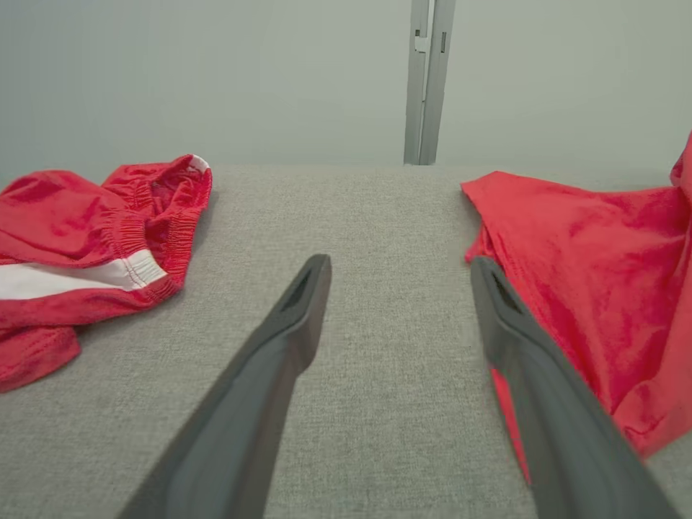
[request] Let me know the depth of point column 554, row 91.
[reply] 66.7 centimeters.
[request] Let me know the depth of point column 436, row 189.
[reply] 37.0 centimeters.
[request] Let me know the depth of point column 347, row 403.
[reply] 18.8 centimeters.
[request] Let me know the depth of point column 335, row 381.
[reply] 19.7 centimeters.
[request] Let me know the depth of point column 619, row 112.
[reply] 68.7 centimeters.
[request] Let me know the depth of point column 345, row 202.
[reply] 35.0 centimeters.
